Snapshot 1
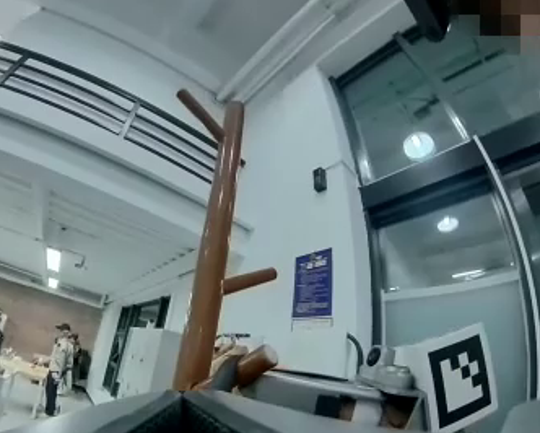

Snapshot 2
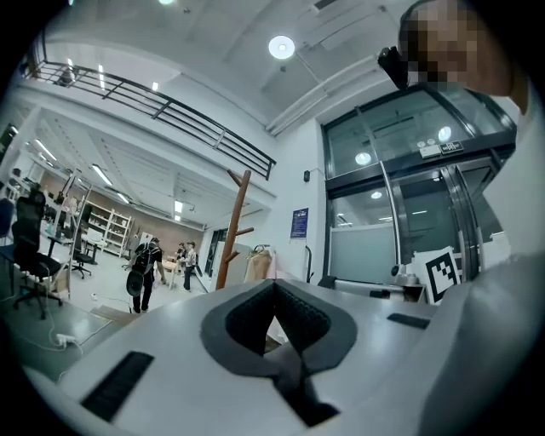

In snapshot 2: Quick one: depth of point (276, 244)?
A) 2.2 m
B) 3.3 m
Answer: A
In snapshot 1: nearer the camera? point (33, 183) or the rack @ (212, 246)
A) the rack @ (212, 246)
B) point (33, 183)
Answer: A
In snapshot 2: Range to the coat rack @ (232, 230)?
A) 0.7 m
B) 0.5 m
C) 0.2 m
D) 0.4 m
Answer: B
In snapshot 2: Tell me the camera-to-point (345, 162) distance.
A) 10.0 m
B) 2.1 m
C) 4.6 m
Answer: B
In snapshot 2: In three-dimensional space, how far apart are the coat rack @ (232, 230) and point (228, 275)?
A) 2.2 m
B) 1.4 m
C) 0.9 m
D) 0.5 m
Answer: A
